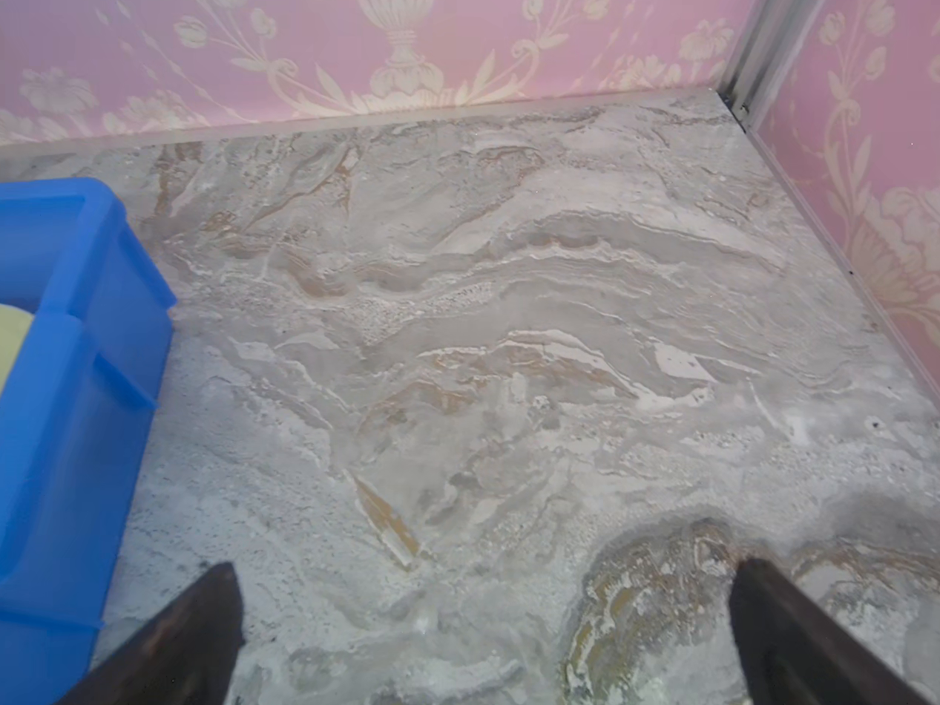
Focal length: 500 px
**Figure out the distance from the fingertips to the blue plastic bin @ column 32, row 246.
[A] 10 cm [B] 6 cm [C] 17 cm [D] 29 cm**
D

